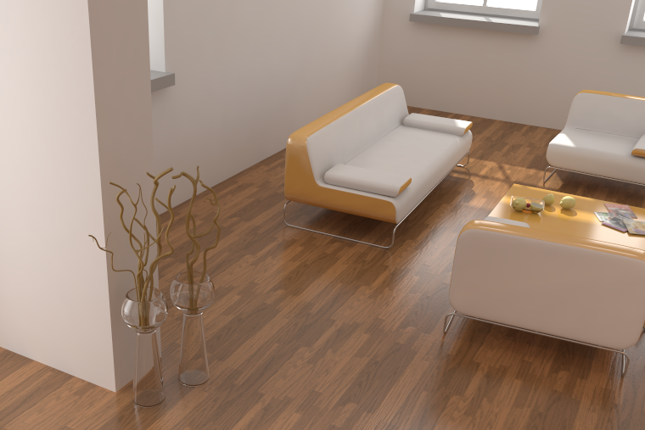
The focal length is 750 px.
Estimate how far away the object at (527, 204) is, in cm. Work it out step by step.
Opposite edges: (510, 203), (544, 207)
Physical size ~ 24.2 cm
Size in the image = sqrt((544 - 510)**2 + (207 - 203)**2) = 34 px
Distance from the camera = focal length * physical size / size in the image = 750 * 24.2 / 34 = 533.8 cm
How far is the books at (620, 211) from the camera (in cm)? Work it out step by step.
Opposite edges: (605, 202), (637, 217)
Physical size ~ 25.3 cm
Size in the image = sqrt((637 - 605)**2 + (217 - 202)**2) = 35 px
Distance from the camera = focal length * physical size / size in the image = 750 * 25.3 / 35 = 542.1 cm
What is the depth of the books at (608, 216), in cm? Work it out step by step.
Opposite edges: (596, 217), (635, 217)
Physical size ~ 27.4 cm
Size in the image = 635 - 596 = 39 px
Distance from the camera = focal length * physical size / size in the image = 750 * 27.4 / 39 = 526.9 cm
